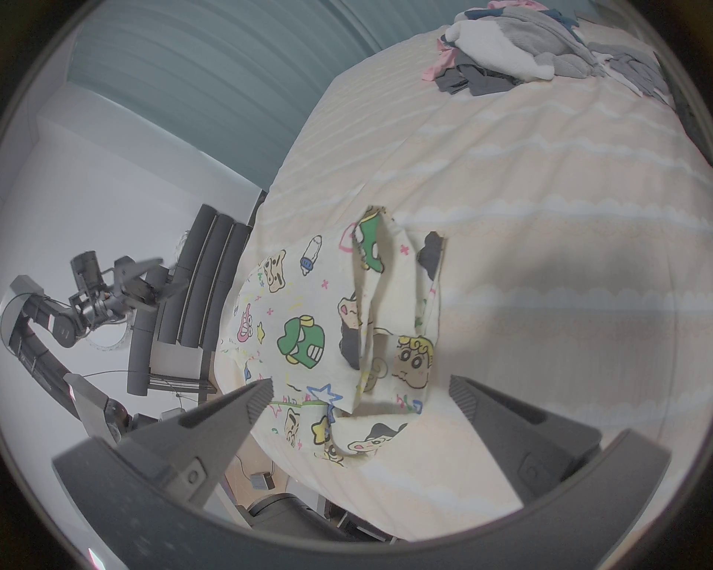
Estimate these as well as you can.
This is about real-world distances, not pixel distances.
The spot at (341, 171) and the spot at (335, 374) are 30.8 cm apart.
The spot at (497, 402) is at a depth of 5.5 cm.
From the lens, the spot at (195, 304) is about 125.9 cm away.
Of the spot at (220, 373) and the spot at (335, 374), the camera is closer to the spot at (335, 374).
